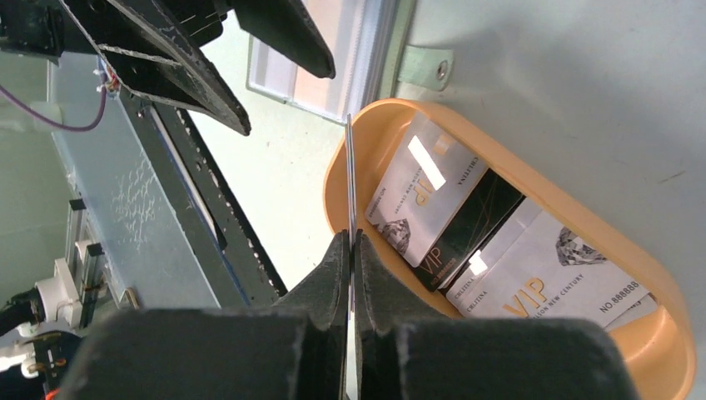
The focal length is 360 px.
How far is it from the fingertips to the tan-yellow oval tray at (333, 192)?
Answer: Distance is 8.8 centimetres.
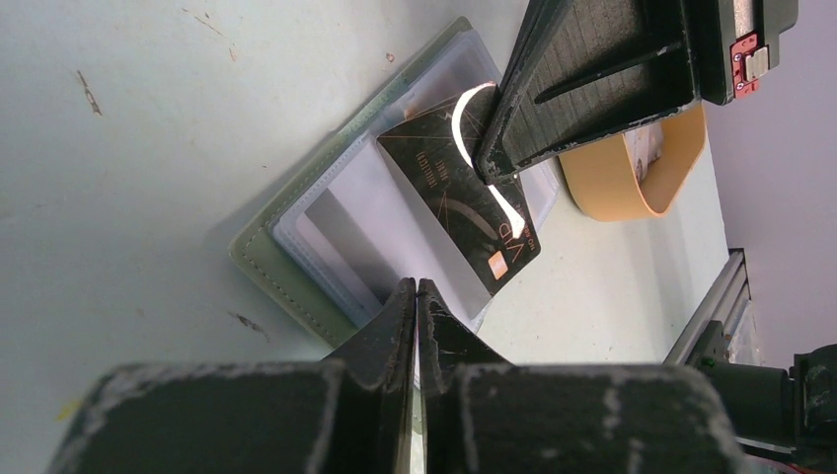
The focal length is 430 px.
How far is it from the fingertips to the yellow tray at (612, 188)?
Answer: Distance is 14.9 centimetres.
